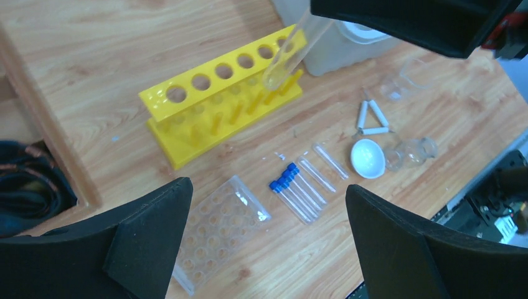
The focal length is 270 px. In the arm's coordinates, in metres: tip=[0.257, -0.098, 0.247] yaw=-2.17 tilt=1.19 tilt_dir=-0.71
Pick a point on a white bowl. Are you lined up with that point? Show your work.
White bowl: at (367, 157)
Where the gripper would land if lowered vertically: (223, 215)
Gap right in the image ≈ 0.229 m
Gap up in the image ≈ 0.102 m
Image right, in the arm's axes = (cos(yaw), sin(yaw)) = (cos(-2.17), sin(-2.17)) = (-0.564, -0.826)
Image up, in the arm's axes = (-sin(yaw), cos(yaw)) = (0.826, -0.564)
Move = gap right * image right + gap up * image up = 0.229 * (-0.564, -0.826) + 0.102 * (0.826, -0.564) = (-0.045, -0.247) m
Target = tip + move = (0.257, -0.098) + (-0.045, -0.247) = (0.212, -0.345) m
Length of the move = sqrt((-0.045)^2 + (-0.247)^2) = 0.251 m
Lined up (within 0.02 m)? 0.251 >= 0.02, so no
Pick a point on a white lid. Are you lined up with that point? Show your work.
White lid: at (363, 35)
Where the gripper would land if lowered vertically: (223, 215)
Gap right in the image ≈ 0.141 m
Gap up in the image ≈ 0.210 m
Image right, in the arm's axes = (cos(yaw), sin(yaw)) = (cos(-2.17), sin(-2.17)) = (-0.564, -0.826)
Image up, in the arm's axes = (-sin(yaw), cos(yaw)) = (0.826, -0.564)
Move = gap right * image right + gap up * image up = 0.141 * (-0.564, -0.826) + 0.210 * (0.826, -0.564) = (0.094, -0.235) m
Target = tip + move = (0.257, -0.098) + (0.094, -0.235) = (0.351, -0.333) m
Length of the move = sqrt(0.094^2 + (-0.235)^2) = 0.253 m
Lined up (within 0.02 m)? 0.253 >= 0.02, so no
